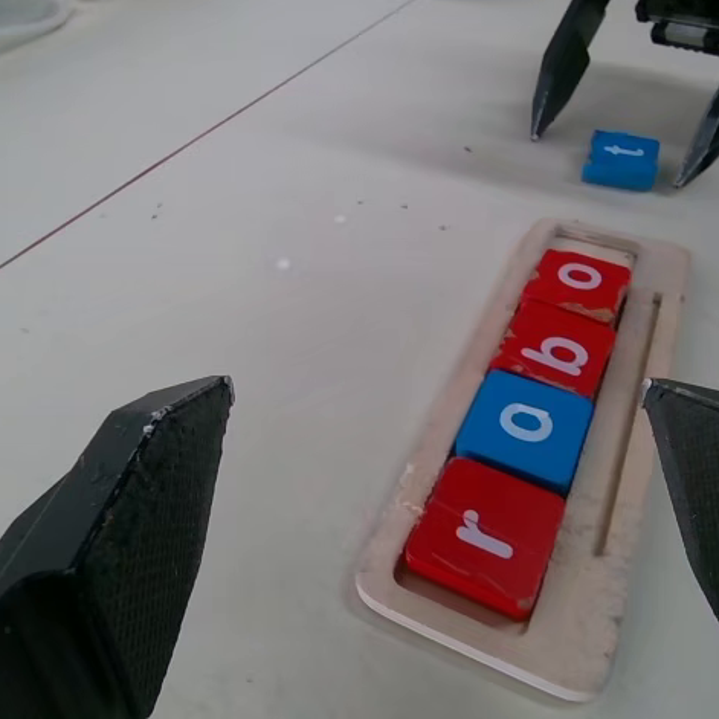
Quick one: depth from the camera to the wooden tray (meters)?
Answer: 0.131 m
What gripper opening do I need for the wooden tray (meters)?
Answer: 0.061 m
